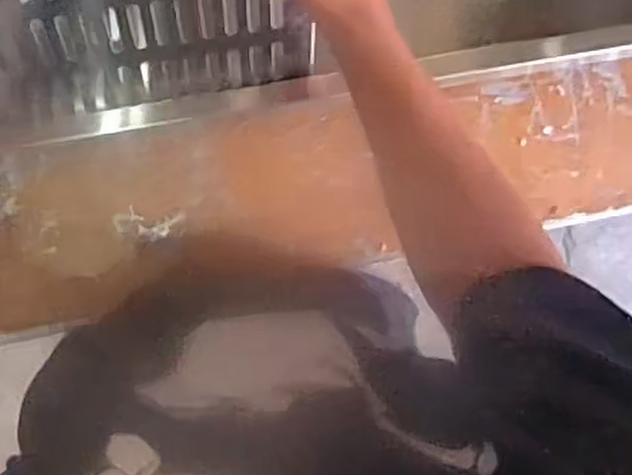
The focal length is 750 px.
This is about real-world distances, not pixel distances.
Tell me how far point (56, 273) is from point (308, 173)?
0.854 ft

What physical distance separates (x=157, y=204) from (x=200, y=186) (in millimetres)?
46

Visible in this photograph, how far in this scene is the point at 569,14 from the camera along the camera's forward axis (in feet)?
4.440

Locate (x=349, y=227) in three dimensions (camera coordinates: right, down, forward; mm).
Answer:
(29, -9, 714)

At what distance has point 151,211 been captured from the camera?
0.713m

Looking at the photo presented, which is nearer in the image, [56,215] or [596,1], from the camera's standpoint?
[56,215]

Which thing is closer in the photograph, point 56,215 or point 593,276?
point 56,215

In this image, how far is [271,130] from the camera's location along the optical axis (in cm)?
71.2

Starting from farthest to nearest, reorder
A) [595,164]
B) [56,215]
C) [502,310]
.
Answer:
1. [595,164]
2. [56,215]
3. [502,310]

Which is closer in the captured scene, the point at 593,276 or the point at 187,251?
the point at 187,251

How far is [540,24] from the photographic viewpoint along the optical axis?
1407 mm

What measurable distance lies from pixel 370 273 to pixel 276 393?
1.002 ft

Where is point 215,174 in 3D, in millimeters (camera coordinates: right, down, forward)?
(-99, -61, 717)

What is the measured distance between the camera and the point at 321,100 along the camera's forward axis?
700 millimetres

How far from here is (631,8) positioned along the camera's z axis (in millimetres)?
1249

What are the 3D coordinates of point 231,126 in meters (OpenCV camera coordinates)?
(-0.083, -0.106, 0.711)

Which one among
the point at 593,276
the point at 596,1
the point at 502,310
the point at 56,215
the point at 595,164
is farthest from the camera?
the point at 593,276

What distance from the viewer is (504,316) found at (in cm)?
41.7

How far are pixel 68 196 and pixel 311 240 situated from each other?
23.8 cm

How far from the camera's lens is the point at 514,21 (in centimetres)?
143.8

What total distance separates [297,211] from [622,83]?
0.344 metres

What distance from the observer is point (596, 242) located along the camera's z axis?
1.535 meters

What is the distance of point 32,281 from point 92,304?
6.1 centimetres
